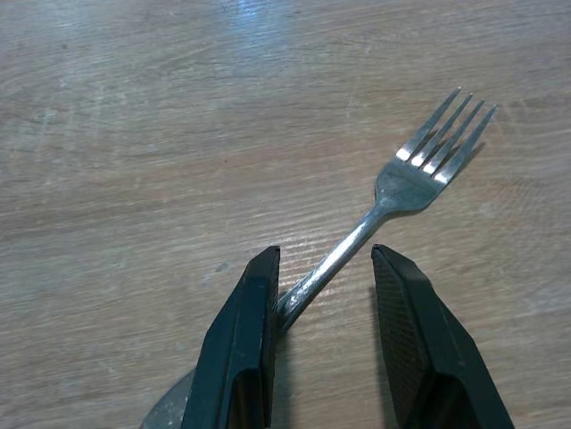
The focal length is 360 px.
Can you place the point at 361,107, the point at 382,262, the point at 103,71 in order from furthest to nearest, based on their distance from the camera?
the point at 103,71
the point at 361,107
the point at 382,262

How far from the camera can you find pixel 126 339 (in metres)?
0.116

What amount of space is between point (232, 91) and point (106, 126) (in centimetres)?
6.0

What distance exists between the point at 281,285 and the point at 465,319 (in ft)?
0.191

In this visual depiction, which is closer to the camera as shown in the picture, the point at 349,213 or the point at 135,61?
the point at 349,213

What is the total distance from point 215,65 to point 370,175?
99mm

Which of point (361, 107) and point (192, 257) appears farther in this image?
point (361, 107)

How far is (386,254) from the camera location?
103 millimetres

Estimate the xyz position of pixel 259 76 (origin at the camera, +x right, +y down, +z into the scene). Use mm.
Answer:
(-12, -63, 173)

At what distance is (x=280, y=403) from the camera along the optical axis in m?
0.105

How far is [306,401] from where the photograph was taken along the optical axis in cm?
10.4

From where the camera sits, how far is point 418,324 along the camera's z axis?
7.3cm

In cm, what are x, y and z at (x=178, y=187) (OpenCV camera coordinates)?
(-4.3, -0.9, 14.5)

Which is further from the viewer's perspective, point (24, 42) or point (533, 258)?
point (24, 42)

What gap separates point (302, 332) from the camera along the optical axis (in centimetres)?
11.2

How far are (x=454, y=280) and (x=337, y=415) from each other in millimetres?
55

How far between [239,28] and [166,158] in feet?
0.296

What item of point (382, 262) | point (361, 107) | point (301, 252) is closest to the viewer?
point (382, 262)

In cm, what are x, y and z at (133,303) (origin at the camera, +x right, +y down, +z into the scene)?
(-5.1, 3.2, 12.1)

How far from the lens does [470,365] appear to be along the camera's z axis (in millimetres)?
65

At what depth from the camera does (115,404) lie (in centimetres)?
10.6

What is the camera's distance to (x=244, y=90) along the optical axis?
0.553 ft
